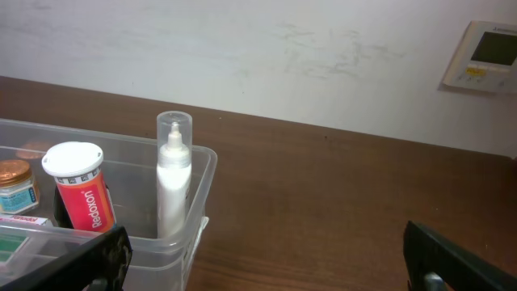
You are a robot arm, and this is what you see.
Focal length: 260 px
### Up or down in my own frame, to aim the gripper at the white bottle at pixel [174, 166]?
down

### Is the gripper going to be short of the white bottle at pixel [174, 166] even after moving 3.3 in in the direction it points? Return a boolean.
true

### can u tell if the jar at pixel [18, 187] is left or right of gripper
left

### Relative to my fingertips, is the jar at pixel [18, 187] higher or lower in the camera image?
higher

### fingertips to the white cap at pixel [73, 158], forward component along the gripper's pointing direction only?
3.4 in

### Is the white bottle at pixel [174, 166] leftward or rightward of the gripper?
left

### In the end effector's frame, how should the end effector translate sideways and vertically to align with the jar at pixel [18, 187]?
left by 10.1 in, down by 3.4 in

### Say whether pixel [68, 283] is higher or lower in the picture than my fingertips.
lower

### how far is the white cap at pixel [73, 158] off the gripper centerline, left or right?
left by 5.0 in

